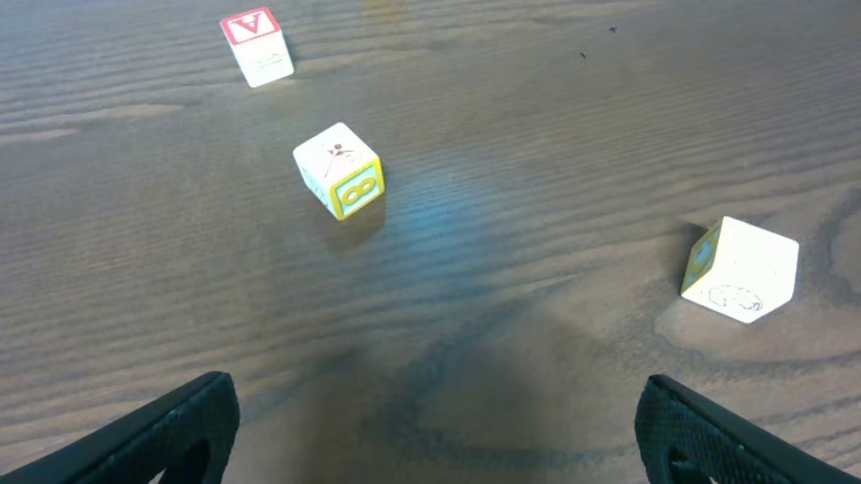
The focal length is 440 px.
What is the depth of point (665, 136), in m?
0.25
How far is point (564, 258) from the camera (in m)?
0.21
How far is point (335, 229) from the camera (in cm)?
22.3
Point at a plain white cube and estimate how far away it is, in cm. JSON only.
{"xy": [740, 270], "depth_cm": 17.5}
